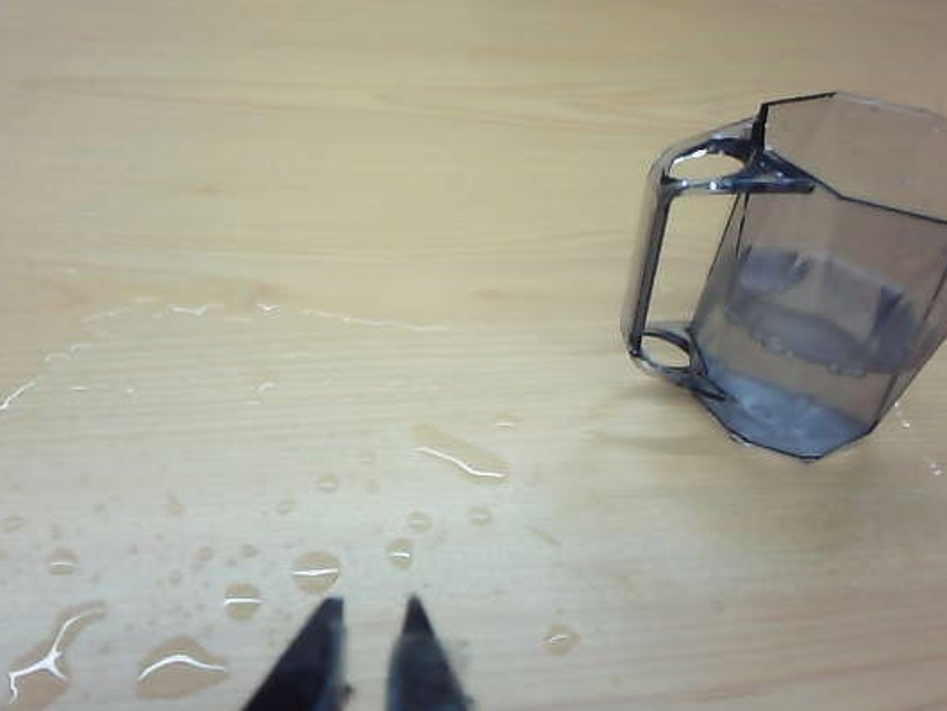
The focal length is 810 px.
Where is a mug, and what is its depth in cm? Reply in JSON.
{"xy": [840, 286], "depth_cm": 24.0}
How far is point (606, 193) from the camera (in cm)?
42.5
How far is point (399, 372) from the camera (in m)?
0.305
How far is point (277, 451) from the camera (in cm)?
27.0
